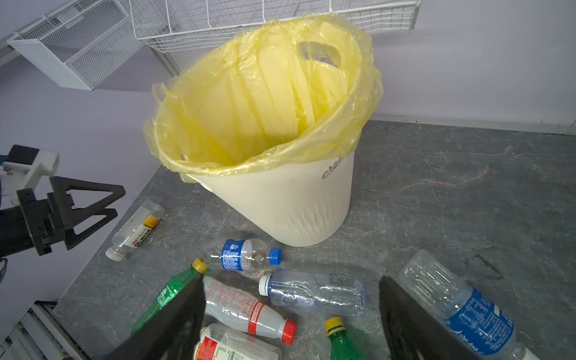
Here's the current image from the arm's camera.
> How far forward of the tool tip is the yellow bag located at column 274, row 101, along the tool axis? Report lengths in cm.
36.5 cm
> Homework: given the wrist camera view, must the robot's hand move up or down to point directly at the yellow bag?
up
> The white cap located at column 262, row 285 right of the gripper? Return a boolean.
false
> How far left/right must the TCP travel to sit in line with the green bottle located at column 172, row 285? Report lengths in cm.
22.9 cm to the left
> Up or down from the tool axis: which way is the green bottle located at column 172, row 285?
down
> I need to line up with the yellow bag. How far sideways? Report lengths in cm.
2.8 cm to the left
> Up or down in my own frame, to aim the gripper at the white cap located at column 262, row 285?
down
